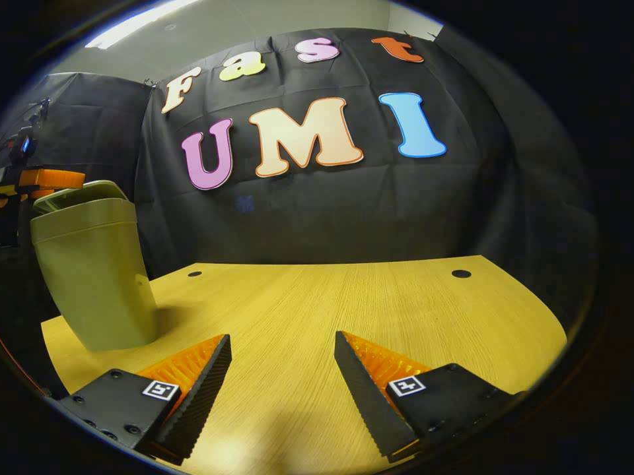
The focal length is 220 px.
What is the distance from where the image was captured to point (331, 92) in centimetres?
55.1

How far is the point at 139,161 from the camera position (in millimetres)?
705

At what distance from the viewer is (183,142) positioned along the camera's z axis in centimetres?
72.0

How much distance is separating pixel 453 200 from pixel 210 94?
3.546 ft

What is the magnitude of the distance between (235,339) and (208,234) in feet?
2.10

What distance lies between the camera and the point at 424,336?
0.26 metres

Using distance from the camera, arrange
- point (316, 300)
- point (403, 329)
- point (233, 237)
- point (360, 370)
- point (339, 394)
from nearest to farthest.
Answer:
point (360, 370)
point (339, 394)
point (403, 329)
point (316, 300)
point (233, 237)

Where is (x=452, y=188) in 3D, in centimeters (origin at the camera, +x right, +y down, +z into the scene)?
(43.1, -17.3, 53.6)

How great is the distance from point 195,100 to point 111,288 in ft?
3.29

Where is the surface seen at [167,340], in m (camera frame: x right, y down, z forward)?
(-0.260, 0.214, 0.259)

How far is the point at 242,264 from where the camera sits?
793 mm

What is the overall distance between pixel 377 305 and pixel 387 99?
2.246ft

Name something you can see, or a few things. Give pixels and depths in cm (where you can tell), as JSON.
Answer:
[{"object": "tabletop", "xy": [361, 303], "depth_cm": 40.0}, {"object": "bin", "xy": [94, 277]}, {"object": "lid", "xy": [77, 196]}]

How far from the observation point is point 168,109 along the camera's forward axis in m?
0.70

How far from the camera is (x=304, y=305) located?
16.50 inches

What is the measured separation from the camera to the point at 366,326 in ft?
1.04

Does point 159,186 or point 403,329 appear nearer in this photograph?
point 403,329

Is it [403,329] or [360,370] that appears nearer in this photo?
[360,370]
